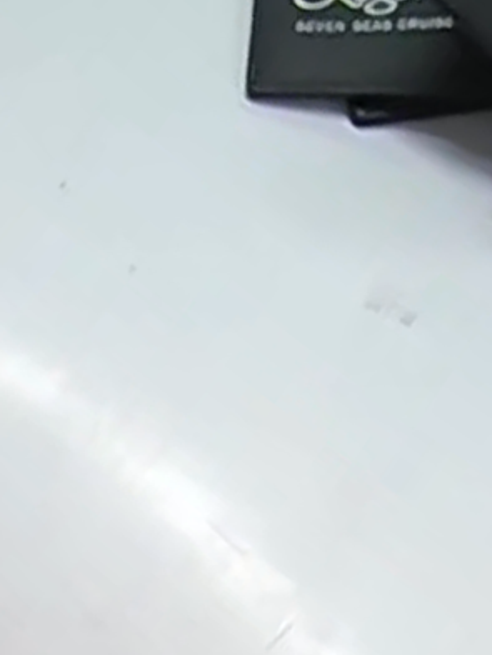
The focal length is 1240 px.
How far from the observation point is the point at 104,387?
29.1 cm

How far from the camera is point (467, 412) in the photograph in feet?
0.962

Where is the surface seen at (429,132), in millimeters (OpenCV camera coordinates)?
(50, -53, 333)

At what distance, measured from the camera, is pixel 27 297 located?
0.985 feet

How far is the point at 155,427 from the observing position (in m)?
0.287

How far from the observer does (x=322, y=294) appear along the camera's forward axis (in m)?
0.306

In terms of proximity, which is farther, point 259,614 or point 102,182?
point 102,182

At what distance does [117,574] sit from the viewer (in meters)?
0.270

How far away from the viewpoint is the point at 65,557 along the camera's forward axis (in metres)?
0.270

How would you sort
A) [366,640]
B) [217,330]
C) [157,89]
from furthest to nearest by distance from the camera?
[157,89] > [217,330] > [366,640]

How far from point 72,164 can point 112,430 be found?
0.253 ft

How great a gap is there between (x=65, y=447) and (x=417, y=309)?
0.303 feet

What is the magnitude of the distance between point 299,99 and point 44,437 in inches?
4.66

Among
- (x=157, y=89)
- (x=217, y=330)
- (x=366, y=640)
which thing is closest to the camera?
(x=366, y=640)

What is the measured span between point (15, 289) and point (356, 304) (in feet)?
0.274

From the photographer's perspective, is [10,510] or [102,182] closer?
[10,510]

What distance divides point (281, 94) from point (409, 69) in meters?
0.035

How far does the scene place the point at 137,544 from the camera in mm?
273

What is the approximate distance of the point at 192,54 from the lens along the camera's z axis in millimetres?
340

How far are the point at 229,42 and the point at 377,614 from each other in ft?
0.531

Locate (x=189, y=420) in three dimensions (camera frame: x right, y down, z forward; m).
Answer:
(-0.013, 0.022, 0.289)

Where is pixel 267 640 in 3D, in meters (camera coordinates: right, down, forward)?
(0.005, 0.066, 0.267)
